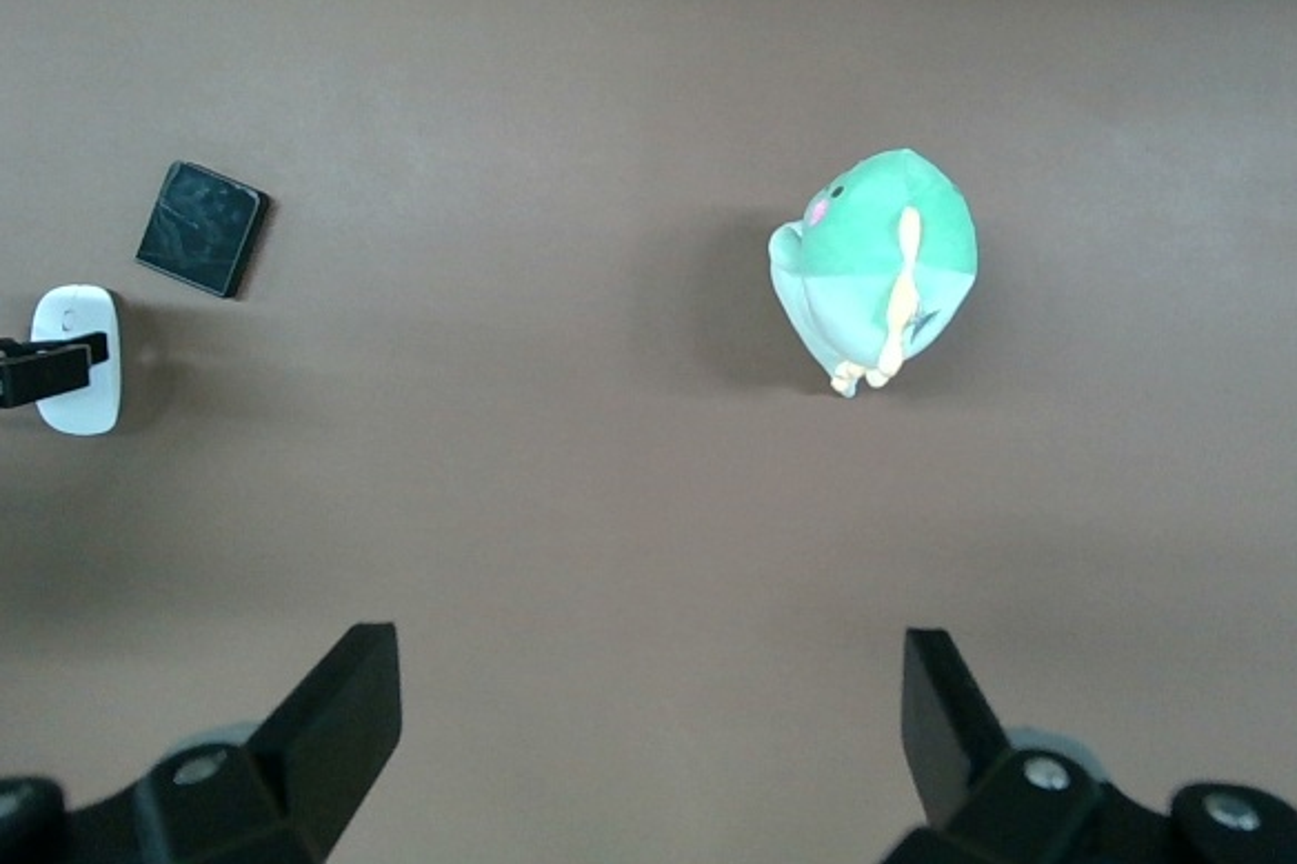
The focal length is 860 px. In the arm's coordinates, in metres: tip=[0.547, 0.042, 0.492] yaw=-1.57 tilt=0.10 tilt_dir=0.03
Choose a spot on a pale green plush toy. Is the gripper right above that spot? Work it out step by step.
Pale green plush toy: at (876, 267)
Going straight down, the gripper lands at: (698, 402)
Gap right in the image ≈ 0.102 m
Gap up in the image ≈ 0.090 m
Image right, in the arm's axes = (cos(yaw), sin(yaw)) = (cos(-1.57), sin(-1.57)) = (0.001, -1.000)
Image up, in the arm's axes = (-sin(yaw), cos(yaw)) = (1.000, 0.001)
Move = gap right * image right + gap up * image up = 0.102 * (0.001, -1.000) + 0.090 * (1.000, 0.001) = (0.090, -0.102) m
Goal = tip + move = (0.547, 0.042) + (0.090, -0.102) = (0.637, -0.060) m
Distance to move = sqrt(0.090^2 + (-0.102)^2) = 0.136 m
Lined up (within 0.02 m)? 0.136 >= 0.02, so no
